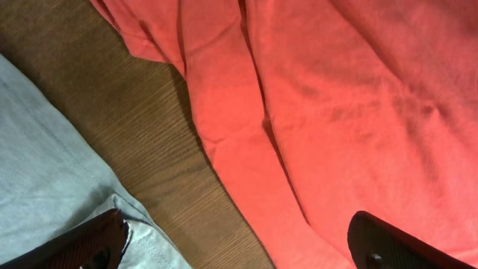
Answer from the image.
[INFO] fingertips to the red garment seen at (x=355, y=69) (millimeters; count right and down and forward as positive): (100, -36, 137)
[INFO] jaw tips to the fabric seen at (x=60, y=185) forward along the gripper's pointing direction (millimeters): 81
[INFO] the fabric seen at (x=60, y=185) lateral side relative to the gripper: left
